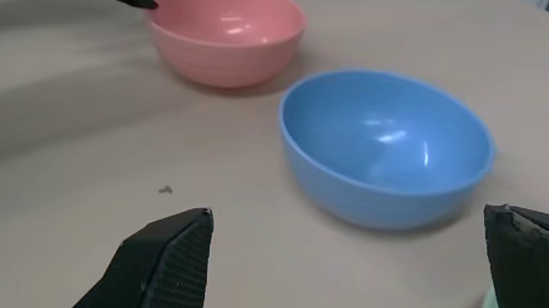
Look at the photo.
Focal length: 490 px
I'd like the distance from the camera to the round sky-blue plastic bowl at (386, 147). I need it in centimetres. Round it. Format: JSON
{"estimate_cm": 34}
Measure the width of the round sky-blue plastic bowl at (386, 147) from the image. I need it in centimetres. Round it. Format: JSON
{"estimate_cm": 12}
